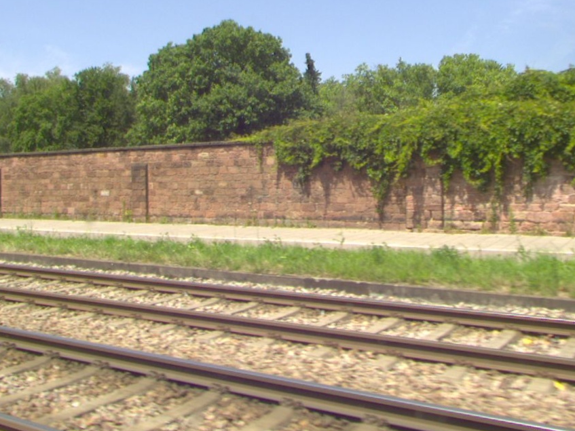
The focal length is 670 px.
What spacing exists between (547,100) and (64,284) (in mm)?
10309

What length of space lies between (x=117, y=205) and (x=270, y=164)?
5.61m

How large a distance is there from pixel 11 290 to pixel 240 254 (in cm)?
336

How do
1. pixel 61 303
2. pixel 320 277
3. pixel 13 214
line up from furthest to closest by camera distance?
pixel 13 214, pixel 320 277, pixel 61 303

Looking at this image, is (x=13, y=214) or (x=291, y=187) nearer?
(x=291, y=187)

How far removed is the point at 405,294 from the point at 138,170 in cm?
1232

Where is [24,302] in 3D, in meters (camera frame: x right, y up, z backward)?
(-3.41, -1.08, -8.78)

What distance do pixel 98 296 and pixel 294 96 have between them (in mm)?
62609

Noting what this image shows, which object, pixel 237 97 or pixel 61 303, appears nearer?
pixel 61 303

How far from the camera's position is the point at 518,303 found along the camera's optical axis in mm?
7590

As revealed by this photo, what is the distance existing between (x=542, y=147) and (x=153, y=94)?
2427 inches

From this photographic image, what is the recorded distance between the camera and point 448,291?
26.4 ft

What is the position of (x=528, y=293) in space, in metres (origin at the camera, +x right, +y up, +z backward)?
(2.76, -0.86, -7.66)

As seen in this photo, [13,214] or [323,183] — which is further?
[13,214]

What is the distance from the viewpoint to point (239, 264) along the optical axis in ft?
33.3

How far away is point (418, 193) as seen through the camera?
14426mm

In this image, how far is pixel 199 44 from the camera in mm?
67714

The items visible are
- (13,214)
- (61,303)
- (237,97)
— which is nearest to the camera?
(61,303)

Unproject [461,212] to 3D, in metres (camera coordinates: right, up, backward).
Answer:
(3.69, 0.06, -14.08)

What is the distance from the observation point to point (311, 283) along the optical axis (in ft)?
29.9

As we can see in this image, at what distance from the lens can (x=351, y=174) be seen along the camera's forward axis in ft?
50.5

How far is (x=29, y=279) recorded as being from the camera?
10.9 meters

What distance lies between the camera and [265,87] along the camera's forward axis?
65.2 meters
